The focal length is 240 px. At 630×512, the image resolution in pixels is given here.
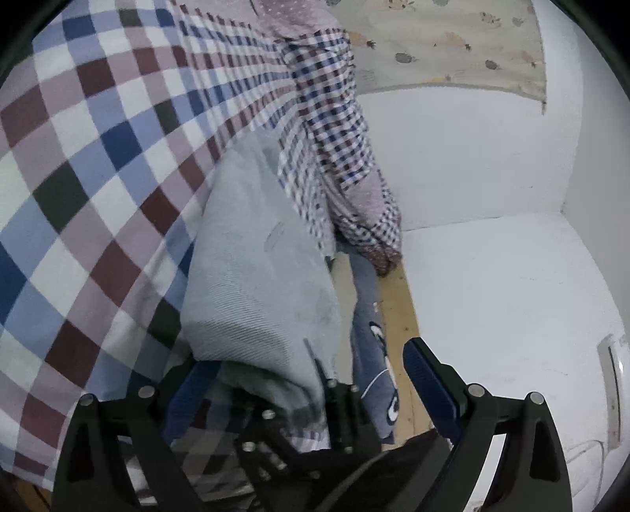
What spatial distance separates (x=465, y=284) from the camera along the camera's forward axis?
4.417ft

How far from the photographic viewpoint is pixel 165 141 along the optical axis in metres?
0.12

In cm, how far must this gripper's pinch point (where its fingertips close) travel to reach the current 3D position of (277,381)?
5.5

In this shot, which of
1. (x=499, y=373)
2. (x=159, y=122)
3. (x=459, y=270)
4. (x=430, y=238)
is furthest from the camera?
(x=430, y=238)

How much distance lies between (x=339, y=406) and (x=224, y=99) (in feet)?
1.18

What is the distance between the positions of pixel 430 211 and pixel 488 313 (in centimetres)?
84.7

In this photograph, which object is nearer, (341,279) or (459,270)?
(341,279)

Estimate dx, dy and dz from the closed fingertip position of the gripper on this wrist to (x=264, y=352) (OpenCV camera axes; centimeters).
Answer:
(-2.5, 0.8, -0.8)

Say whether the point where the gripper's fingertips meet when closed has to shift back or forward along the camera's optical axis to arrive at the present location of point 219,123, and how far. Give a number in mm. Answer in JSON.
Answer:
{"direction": "forward", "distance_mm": 88}

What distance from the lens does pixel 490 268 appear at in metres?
1.35

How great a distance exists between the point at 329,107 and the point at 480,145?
1.16m

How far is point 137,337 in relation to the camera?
10.5 centimetres

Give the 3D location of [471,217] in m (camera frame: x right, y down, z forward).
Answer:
(1.296, -0.444, 1.605)

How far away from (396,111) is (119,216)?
56.14 inches

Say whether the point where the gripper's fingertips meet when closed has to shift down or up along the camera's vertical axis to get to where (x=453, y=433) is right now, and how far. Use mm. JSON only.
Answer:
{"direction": "down", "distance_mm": 20}

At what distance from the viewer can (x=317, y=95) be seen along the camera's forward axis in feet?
2.17

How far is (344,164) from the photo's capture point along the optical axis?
2.897ft

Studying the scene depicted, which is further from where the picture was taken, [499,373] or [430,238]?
[430,238]

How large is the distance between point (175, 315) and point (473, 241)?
193.2cm

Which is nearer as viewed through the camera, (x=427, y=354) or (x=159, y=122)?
(x=427, y=354)

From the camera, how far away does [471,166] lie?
1260 mm

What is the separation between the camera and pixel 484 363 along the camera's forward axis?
1031 mm

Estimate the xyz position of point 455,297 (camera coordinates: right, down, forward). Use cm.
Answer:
(91.1, 15.6, 132.2)

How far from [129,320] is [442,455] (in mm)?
210

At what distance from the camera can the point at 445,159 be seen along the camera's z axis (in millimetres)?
1261

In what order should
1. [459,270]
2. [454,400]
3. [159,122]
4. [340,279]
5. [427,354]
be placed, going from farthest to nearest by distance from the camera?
1. [459,270]
2. [340,279]
3. [159,122]
4. [427,354]
5. [454,400]

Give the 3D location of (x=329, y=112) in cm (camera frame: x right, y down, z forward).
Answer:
(6.6, -56.2, 71.7)
